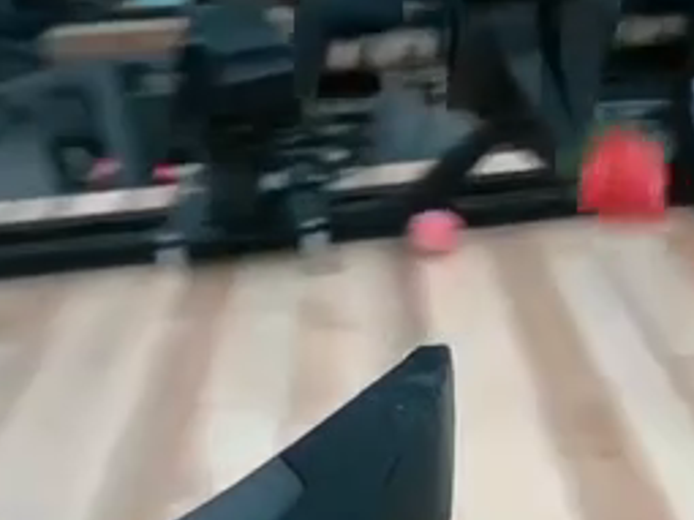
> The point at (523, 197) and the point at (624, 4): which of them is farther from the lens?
point at (523, 197)
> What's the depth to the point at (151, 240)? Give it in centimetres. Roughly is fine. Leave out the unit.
74
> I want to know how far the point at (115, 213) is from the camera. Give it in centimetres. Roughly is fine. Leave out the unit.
80
